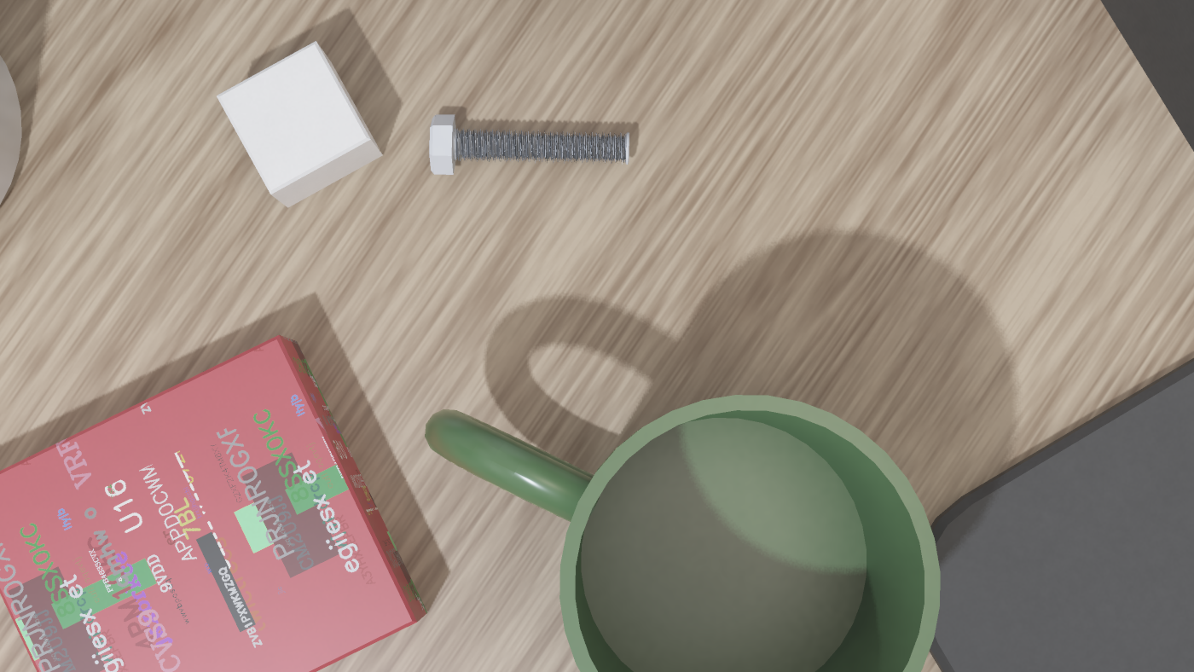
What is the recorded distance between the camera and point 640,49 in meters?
0.486

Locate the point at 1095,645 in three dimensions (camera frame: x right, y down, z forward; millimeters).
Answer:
(116, 72, 467)

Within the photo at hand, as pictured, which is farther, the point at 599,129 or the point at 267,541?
the point at 599,129

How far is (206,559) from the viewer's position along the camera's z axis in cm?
45.1

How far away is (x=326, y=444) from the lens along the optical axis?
17.82 inches

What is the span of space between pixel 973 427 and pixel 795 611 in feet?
0.202

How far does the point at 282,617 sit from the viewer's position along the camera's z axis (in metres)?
0.450

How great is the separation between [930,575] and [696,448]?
100 millimetres

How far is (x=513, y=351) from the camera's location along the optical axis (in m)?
0.482

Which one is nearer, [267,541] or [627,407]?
[267,541]

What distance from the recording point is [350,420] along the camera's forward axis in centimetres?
48.1

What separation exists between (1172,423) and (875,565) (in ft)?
0.259

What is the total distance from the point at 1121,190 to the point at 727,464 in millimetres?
116

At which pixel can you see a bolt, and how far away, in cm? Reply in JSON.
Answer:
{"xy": [516, 146], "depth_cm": 47.5}

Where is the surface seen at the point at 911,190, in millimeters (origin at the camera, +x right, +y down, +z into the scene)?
(76, -35, 483)

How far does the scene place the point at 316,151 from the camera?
18.04 inches

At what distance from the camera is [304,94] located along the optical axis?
1.506 ft
